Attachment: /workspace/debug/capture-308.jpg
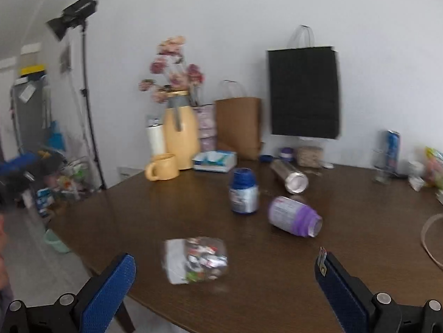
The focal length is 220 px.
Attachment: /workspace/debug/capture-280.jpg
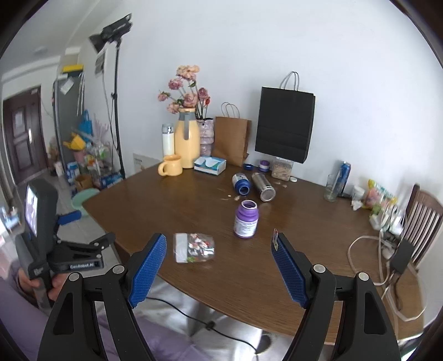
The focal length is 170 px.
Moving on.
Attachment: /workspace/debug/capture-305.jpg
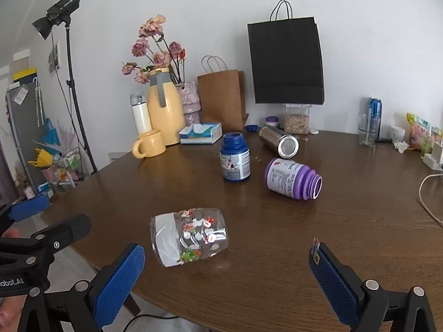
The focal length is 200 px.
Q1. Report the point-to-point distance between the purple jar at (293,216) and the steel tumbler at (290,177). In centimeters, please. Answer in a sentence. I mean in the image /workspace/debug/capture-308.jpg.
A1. The vector from the purple jar at (293,216) to the steel tumbler at (290,177) has a length of 20.2 cm.

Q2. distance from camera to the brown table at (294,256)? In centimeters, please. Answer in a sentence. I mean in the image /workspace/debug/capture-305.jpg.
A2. The picture puts the brown table at (294,256) at a depth of 24.2 cm.

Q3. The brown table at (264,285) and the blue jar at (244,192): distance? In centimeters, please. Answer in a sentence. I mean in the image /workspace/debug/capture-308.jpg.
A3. The real-world distance between the brown table at (264,285) and the blue jar at (244,192) is approximately 22.0 cm.

